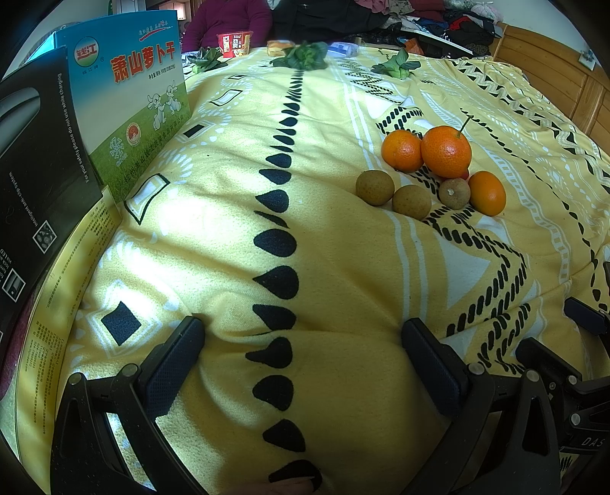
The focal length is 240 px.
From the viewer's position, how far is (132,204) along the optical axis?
0.123m

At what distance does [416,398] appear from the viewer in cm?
7.1

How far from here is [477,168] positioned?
0.171 metres

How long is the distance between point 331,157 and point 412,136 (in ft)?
0.234

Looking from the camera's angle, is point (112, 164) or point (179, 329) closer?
point (179, 329)

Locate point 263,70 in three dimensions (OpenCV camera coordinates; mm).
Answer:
(-87, -383, 373)

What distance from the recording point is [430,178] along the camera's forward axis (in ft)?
0.544

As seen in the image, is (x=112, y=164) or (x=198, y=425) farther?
(x=112, y=164)

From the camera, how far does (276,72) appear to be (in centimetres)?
33.2

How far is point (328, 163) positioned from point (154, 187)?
0.123m

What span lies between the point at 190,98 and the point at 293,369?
1.226 feet

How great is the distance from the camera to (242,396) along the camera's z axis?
0.230 feet

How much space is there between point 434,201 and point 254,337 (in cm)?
15.4

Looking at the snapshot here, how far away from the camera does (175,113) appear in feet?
0.641

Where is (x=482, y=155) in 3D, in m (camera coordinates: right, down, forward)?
(0.195, -0.108, 0.186)

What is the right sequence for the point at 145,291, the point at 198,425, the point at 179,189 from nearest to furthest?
1. the point at 198,425
2. the point at 145,291
3. the point at 179,189

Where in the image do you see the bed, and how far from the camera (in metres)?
[229, 248], 0.101 metres

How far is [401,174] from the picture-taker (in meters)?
0.169
